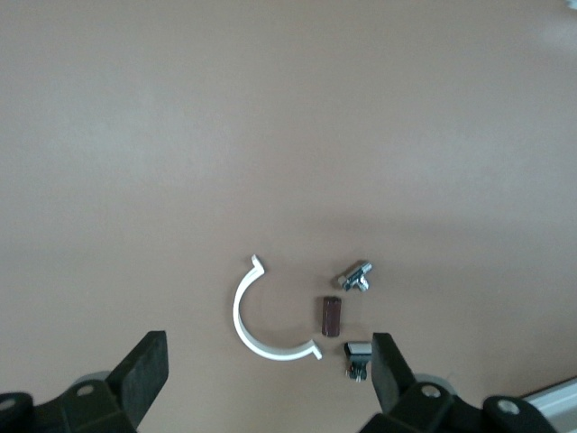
measured depth of the brown block located at <332, 315> = 0.569 meters
measured depth of the black-and-white switch located at <357, 352> = 0.578 meters
measured depth of the spot at <256, 78> = 0.529 meters
measured depth of the spot at <166, 311> = 0.558 meters
